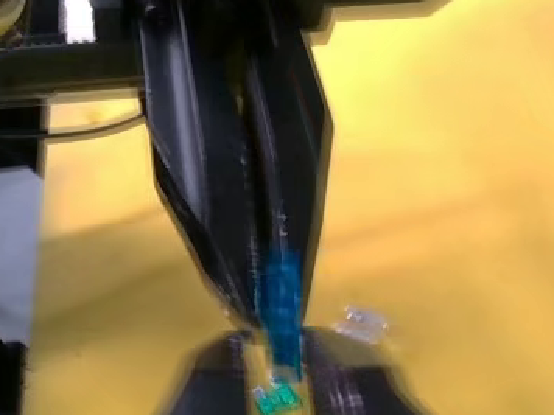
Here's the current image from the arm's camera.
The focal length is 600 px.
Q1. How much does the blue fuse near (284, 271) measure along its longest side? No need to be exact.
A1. 0.02m.

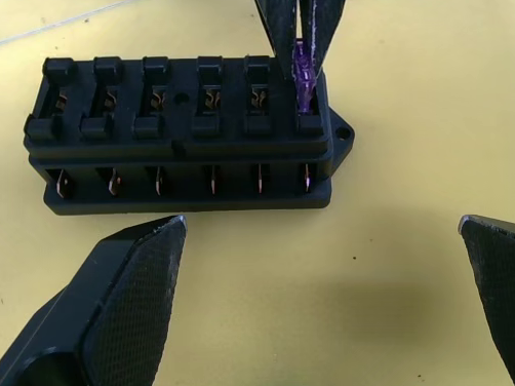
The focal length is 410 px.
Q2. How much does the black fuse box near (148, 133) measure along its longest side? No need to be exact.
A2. 0.10m.

